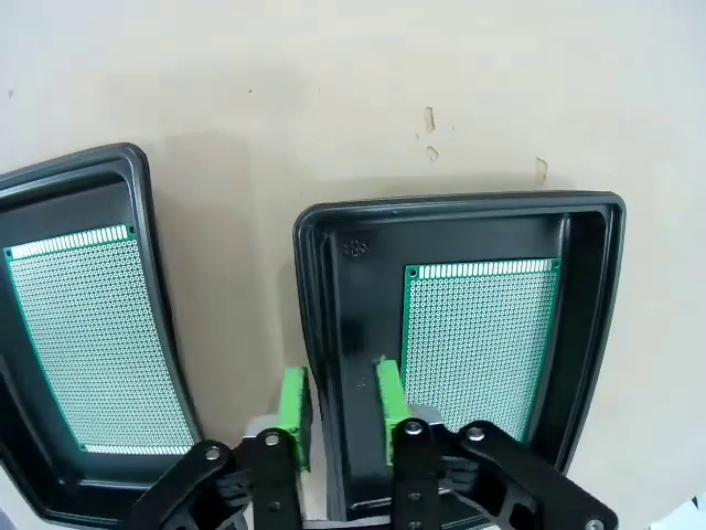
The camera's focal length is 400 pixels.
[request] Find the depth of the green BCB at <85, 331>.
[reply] ~151 mm
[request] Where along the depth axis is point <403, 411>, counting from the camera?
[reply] ~116 mm
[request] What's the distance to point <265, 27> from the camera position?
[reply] ~129 mm
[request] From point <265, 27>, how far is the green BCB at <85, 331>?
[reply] ~149 mm
